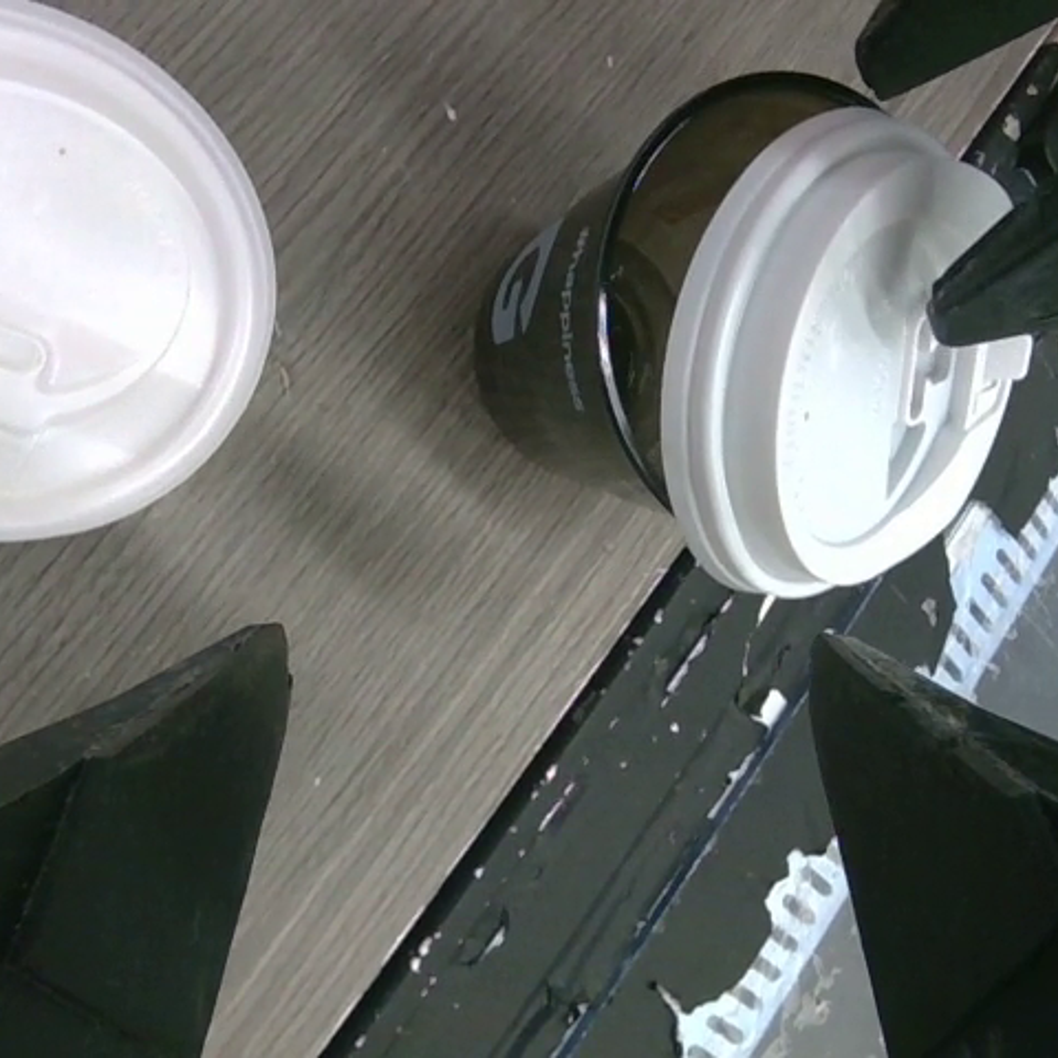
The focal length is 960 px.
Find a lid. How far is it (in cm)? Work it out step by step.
Position in the image: (832, 417)
Opposite edges: (736, 586), (936, 144)
Apparent size = √((936 − 736)² + (586 − 144)²) = 485 px
Physical size ≈ 8.3 cm
Distance = focal length × physical size / apparent size = 960 × 8.3 / 485 = 16.4 cm
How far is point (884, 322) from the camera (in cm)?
16.8
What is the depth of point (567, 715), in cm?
27.2
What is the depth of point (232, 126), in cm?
21.4
